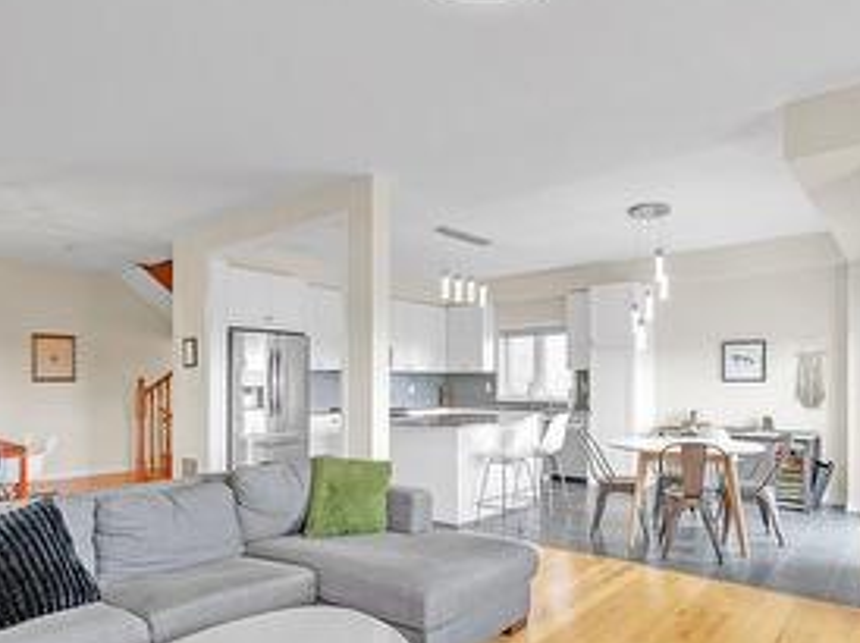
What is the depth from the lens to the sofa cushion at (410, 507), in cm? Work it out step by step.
Edges: (386, 510), (433, 510)
Actual size across the view ~ 24.8 cm
Size in pixels = 433 - 386 = 47 px
Focal length ~ 640 px
Depth = focal length * actual size / size in pixels = 640 * 24.8 / 47 = 337.7 cm
